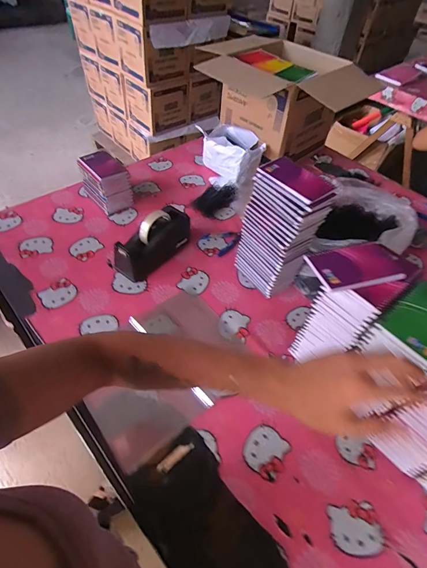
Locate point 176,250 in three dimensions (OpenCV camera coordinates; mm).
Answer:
(-97, -88, 852)

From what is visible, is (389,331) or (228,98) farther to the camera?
(228,98)

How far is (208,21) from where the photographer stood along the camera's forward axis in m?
2.14

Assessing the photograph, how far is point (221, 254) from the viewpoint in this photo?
0.87 m

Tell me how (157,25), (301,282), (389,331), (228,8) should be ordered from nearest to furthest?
(389,331) → (301,282) → (157,25) → (228,8)

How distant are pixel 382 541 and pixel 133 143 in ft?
9.32

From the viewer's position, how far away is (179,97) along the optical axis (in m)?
2.29

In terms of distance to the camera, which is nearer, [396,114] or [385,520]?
[385,520]

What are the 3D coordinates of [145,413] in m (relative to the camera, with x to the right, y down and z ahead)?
(-0.124, 0.235, 0.585)

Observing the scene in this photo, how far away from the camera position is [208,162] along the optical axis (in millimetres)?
1117

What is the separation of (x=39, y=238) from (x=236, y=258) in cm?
52.9

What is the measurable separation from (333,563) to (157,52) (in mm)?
2499

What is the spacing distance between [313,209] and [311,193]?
0.06 m

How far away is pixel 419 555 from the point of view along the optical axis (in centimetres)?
49.5

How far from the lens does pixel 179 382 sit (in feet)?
1.26

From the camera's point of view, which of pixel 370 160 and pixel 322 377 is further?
pixel 370 160

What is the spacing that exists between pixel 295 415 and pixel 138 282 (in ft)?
1.82

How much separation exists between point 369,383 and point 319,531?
351 millimetres

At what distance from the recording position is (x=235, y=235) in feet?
3.01

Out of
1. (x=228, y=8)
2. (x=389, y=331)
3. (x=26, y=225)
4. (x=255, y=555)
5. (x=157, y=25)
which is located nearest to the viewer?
(x=389, y=331)

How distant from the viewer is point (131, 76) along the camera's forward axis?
85.73 inches

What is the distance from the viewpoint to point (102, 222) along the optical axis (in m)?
0.92

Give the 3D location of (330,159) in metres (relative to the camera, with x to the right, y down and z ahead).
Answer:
(0.450, -0.476, 1.237)
